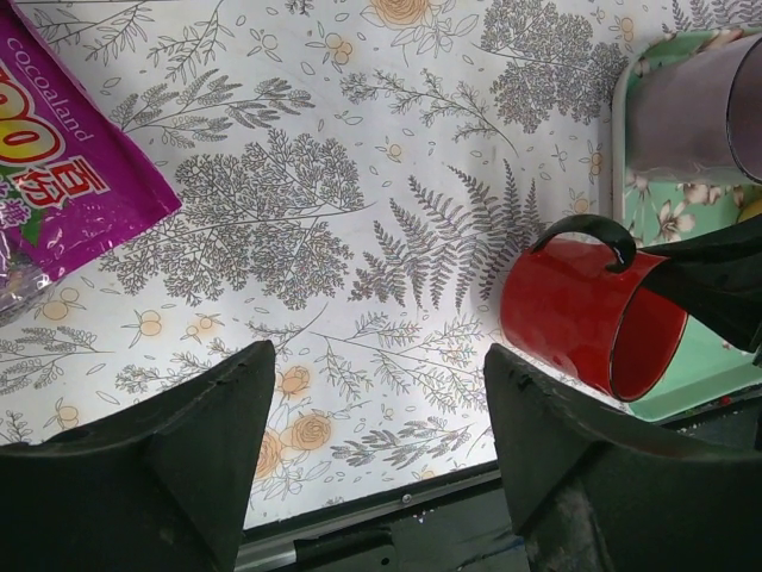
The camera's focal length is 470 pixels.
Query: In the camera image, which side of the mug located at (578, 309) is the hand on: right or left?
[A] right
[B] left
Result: B
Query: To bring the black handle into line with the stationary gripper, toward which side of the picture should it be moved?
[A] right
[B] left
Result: B
